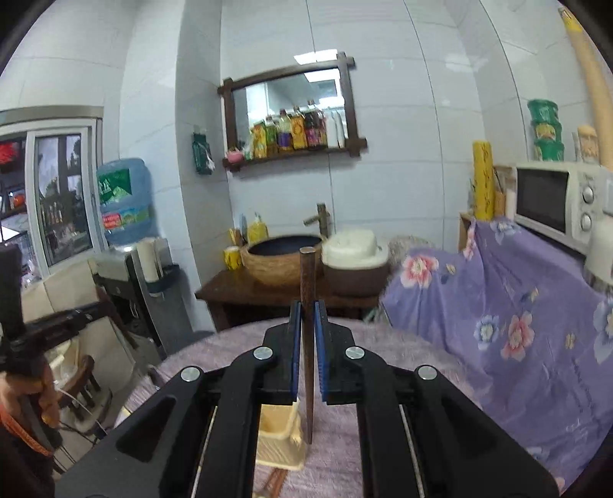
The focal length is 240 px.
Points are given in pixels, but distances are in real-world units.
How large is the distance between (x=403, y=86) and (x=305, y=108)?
527 mm

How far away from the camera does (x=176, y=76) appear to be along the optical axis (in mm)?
757

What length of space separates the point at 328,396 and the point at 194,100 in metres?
1.298

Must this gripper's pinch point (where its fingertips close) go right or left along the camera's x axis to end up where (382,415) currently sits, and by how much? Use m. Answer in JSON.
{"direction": "right", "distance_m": 0.020}

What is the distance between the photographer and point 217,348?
58.7cm

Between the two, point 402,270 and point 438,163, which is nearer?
point 402,270

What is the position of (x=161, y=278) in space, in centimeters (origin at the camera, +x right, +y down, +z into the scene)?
(-62.0, 13.1, 85.7)

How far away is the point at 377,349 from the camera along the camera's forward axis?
0.524 m

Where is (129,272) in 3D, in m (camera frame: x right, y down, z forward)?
(-0.735, 0.102, 0.770)

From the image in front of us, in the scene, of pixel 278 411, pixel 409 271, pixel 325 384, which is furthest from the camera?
pixel 409 271

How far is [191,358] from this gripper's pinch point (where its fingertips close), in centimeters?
58.8

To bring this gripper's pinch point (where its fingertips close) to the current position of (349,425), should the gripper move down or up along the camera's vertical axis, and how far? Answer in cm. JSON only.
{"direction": "down", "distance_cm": 28.8}

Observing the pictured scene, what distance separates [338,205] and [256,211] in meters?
0.458

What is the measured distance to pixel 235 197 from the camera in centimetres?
130.1

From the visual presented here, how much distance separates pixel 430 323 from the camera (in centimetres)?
69.4

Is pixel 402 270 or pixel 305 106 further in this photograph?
pixel 305 106

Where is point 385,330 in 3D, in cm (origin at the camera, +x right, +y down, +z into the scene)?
(21.5, 22.5, 59.1)

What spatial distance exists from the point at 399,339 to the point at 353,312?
1.012 ft

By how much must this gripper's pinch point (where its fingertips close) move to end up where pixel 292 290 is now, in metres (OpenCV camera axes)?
(-0.056, 0.133, 0.782)

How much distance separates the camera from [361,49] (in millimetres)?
898

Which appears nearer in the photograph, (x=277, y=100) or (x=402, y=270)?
(x=402, y=270)

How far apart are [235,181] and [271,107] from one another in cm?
47.1

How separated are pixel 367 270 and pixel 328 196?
1.845ft

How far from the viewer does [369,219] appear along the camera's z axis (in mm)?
1179

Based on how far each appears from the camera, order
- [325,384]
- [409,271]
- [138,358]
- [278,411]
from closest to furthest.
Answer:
1. [325,384]
2. [278,411]
3. [409,271]
4. [138,358]

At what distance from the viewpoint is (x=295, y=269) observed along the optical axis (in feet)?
2.923

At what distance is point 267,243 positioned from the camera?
45.60 inches
